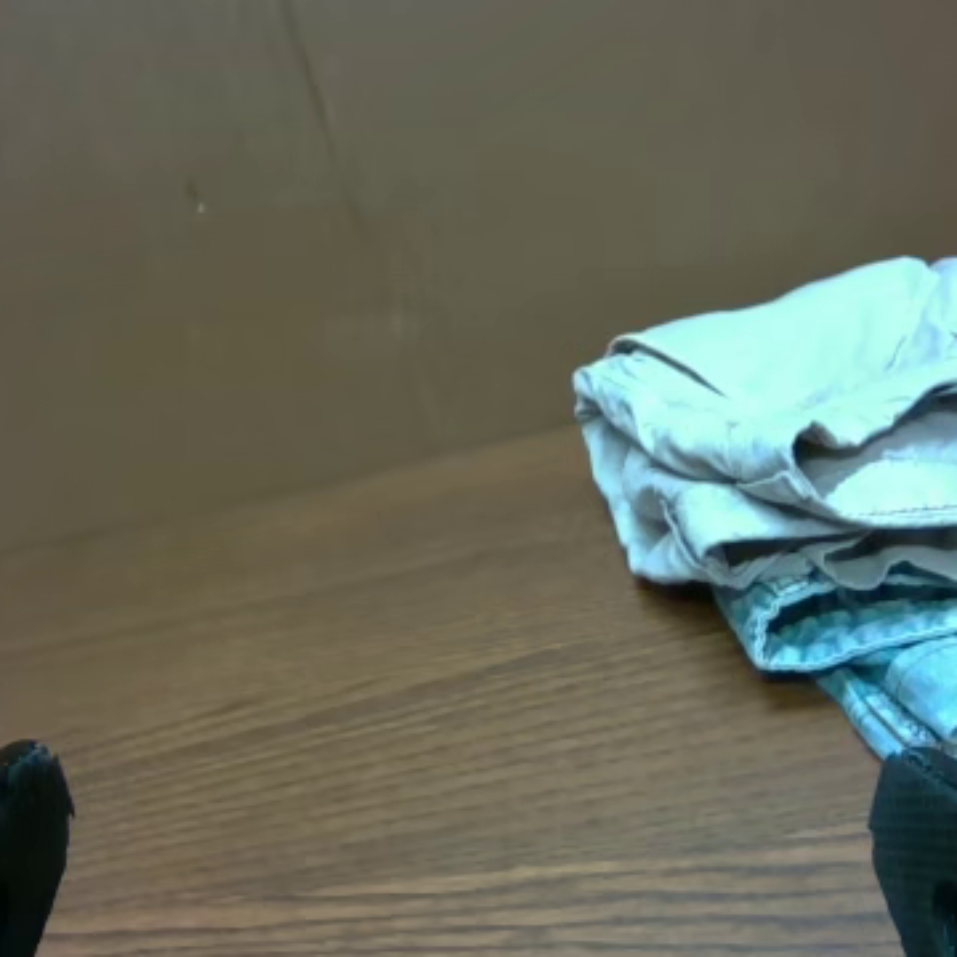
| the cloth at pixel <929, 400> camera range | 338 mm. |
| the cloth at pixel <929, 400> left/right of gripper | Right. |
